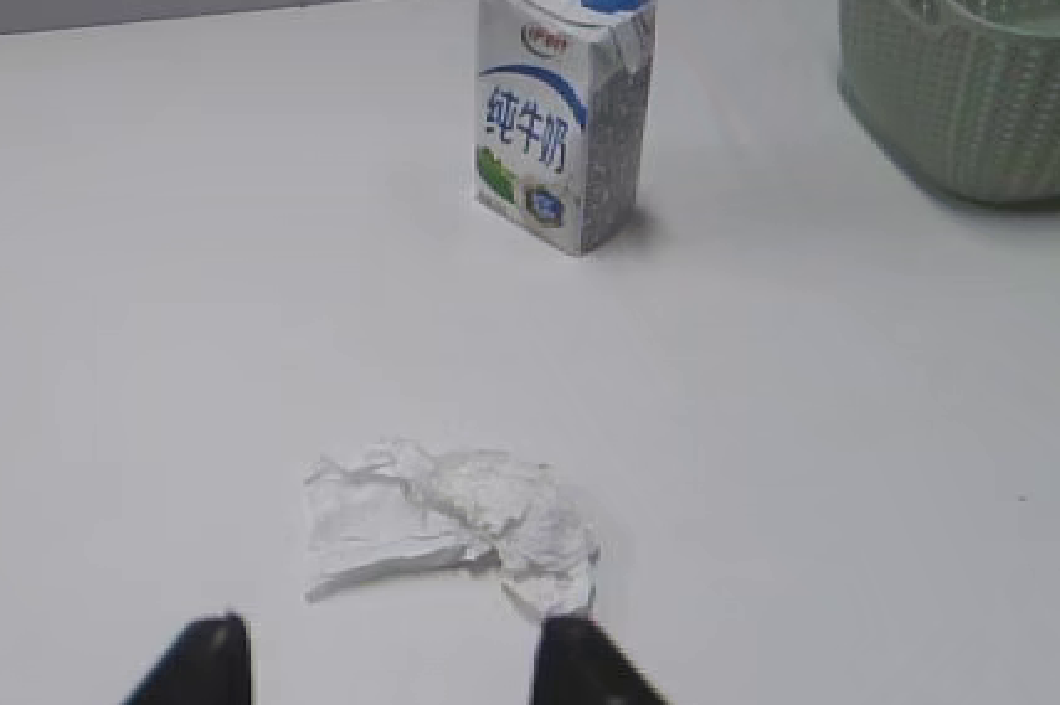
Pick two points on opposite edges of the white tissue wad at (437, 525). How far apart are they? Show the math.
True span ≈ 10.0 cm
Edge pixels: (308, 515), (595, 539)
Span in the image = √((595 − 308)² + (539 − 515)²) = 288 px
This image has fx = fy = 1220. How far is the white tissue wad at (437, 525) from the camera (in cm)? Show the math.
Depth = focal length × true span ÷ span in the image = 1220 × 10.0 ÷ 288 = 42.4 cm
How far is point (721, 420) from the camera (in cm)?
45.1
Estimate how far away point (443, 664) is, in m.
0.390
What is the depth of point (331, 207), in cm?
56.4
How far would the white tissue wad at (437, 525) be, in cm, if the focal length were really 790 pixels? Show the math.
Depth = focal length × true span ÷ span in the image = 790 × 10.0 ÷ 288 = 27.4 cm
